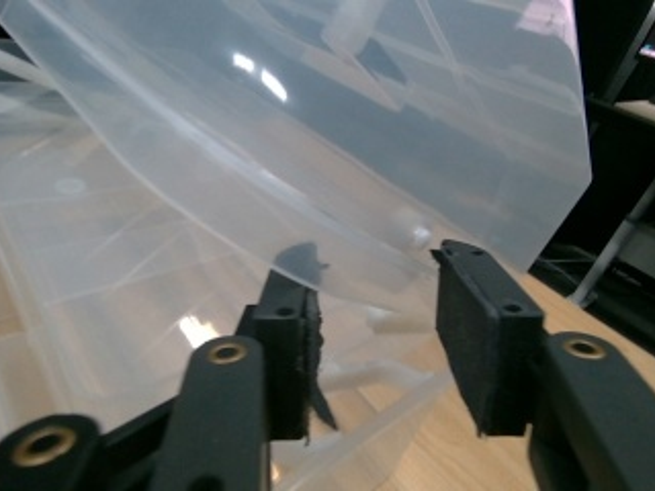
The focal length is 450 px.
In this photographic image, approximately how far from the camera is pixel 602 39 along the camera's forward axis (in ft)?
4.43

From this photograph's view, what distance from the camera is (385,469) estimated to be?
23.6 centimetres

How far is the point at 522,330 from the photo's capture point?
71 mm

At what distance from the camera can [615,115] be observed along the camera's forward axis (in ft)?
3.05

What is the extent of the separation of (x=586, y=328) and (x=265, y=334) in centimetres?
42.1

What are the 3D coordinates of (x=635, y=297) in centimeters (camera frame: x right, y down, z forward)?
(122.8, 20.8, 172.0)

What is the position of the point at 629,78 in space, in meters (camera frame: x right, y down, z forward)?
(0.941, -0.521, 1.343)

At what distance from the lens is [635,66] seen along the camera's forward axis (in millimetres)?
1322

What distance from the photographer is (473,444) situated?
0.28 m

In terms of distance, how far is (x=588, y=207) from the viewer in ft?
5.96

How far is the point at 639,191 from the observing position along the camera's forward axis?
1664 millimetres

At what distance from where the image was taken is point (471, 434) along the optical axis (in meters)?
0.28

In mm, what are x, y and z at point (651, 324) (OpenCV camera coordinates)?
(1192, 290, 1582)
